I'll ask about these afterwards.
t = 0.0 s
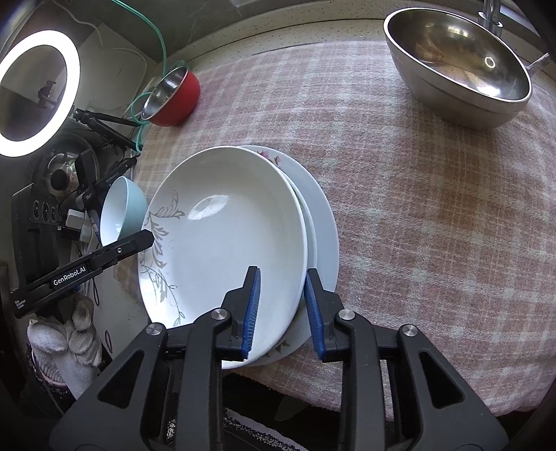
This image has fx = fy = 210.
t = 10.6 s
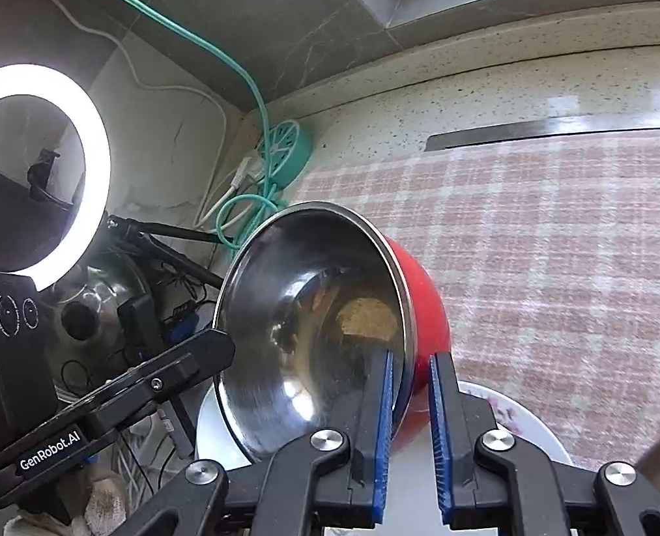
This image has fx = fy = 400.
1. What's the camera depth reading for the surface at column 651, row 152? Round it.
approximately 0.22 m
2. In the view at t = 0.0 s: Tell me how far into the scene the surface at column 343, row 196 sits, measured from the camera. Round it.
approximately 0.17 m
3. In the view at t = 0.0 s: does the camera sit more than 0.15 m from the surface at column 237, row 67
yes
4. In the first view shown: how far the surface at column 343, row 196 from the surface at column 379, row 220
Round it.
approximately 0.04 m
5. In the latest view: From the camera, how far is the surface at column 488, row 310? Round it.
approximately 0.27 m
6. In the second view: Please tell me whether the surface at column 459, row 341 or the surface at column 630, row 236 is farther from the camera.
the surface at column 459, row 341
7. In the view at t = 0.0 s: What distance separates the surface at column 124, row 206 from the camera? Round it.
approximately 0.28 m
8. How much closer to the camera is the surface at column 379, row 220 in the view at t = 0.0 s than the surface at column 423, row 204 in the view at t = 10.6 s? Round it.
0.20 m
